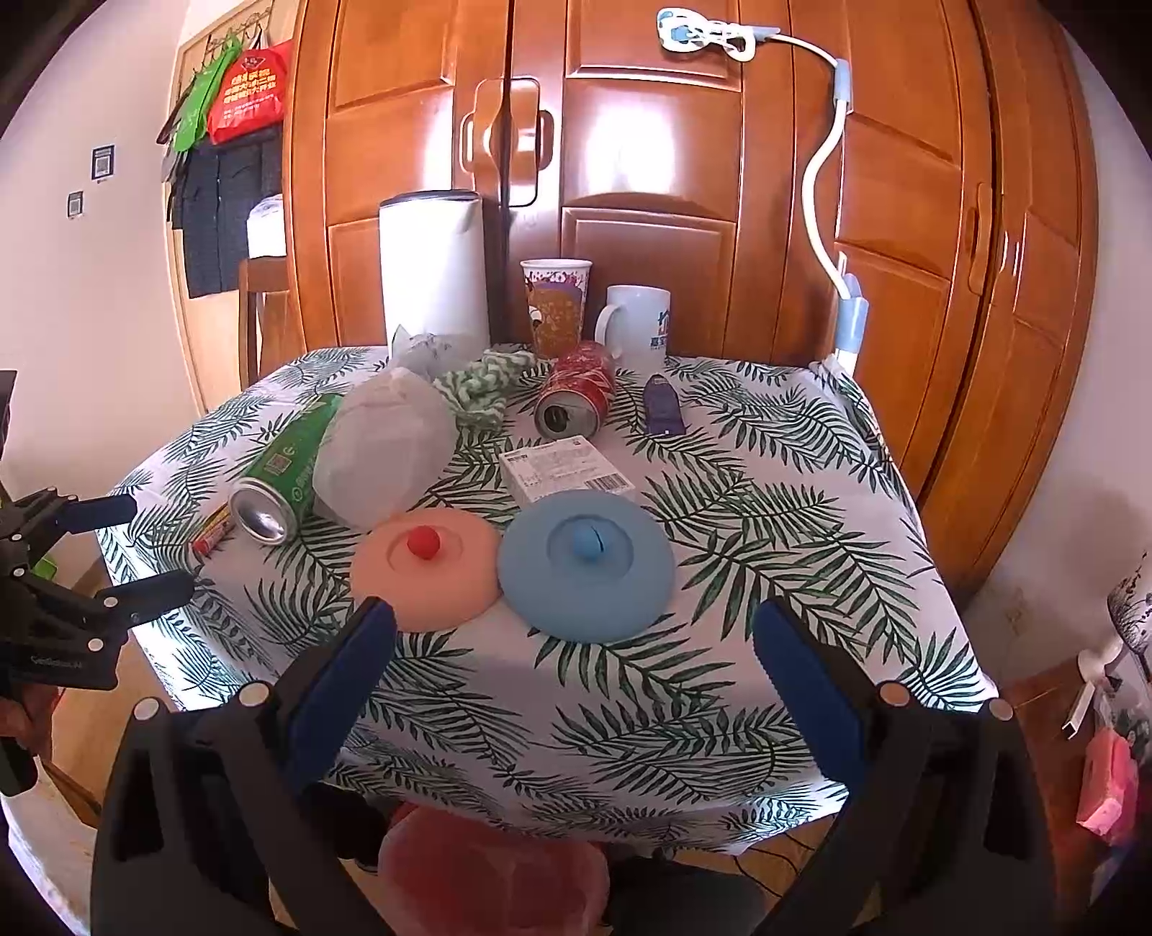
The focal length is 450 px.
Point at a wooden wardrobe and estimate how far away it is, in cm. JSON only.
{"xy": [721, 179], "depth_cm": 46.8}
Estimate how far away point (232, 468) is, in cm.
34.2
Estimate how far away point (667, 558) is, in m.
0.24
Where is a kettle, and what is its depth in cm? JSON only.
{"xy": [433, 269], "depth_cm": 47.2}
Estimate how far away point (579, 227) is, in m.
0.53
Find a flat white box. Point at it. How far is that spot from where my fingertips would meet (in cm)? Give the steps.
Where the fingertips would meet: pixel (573, 601), depth: about 12.9 cm
Flat white box: pixel (565, 469), depth: about 30.6 cm
Ahead = object depth - fingertip depth = 30.6 - 12.9 = 17.7 cm
Right of the fingertips: about -0.4 cm
Down from the fingertips: about -4.3 cm
Straight-line distance = sqrt(ahead^2 + right^2 + down^2) = sqrt(17.7^2 + (-0.4)^2 + (-4.3)^2) = 18.2 cm
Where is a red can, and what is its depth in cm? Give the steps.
Location: (576, 389)
Edges: (547, 381), (609, 406)
Span in pixels = sqrt((609 - 547)^2 + (406 - 381)^2) = 67 px
Physical span: about 5.5 cm
Depth = focal length * physical span / span in pixels = 450 * 5.5 / 67 = 36.9 cm
